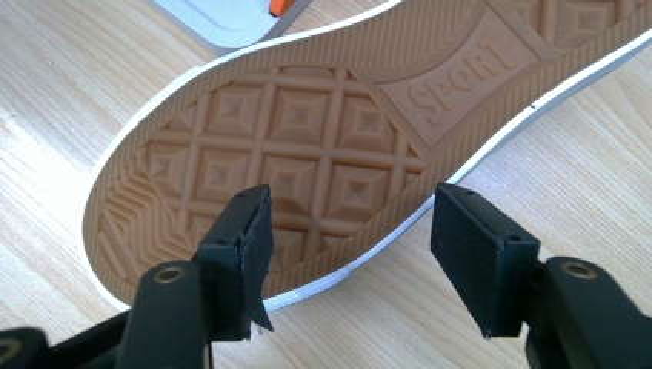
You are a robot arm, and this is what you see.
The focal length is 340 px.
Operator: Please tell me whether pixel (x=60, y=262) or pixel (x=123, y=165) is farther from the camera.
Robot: Pixel (x=60, y=262).
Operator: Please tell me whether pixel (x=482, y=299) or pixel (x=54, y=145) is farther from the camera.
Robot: Pixel (x=54, y=145).
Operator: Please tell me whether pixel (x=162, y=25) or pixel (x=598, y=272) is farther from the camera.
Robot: Pixel (x=162, y=25).
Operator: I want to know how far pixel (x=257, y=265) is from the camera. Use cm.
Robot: Approximately 7.8 cm.
